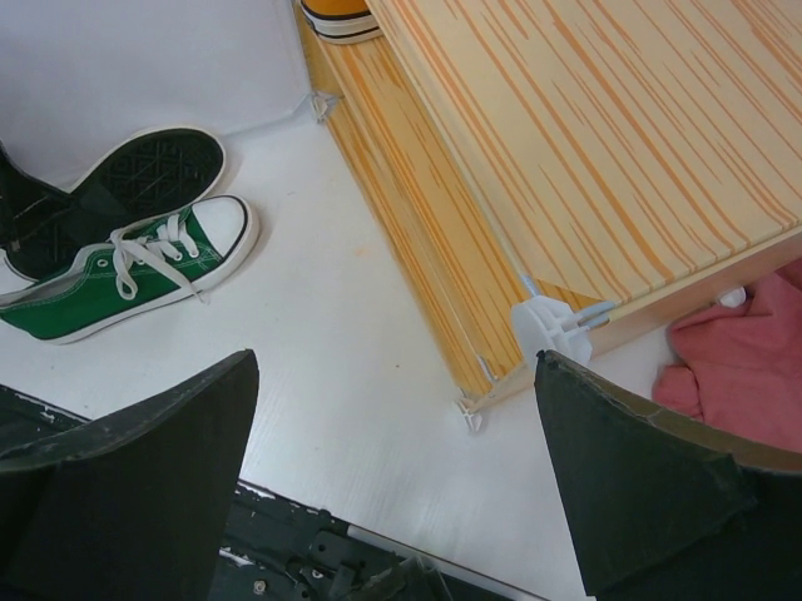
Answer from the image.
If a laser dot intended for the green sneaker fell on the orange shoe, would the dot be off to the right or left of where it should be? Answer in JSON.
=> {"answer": "right"}
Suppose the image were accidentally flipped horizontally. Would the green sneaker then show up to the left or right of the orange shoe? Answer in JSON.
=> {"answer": "right"}
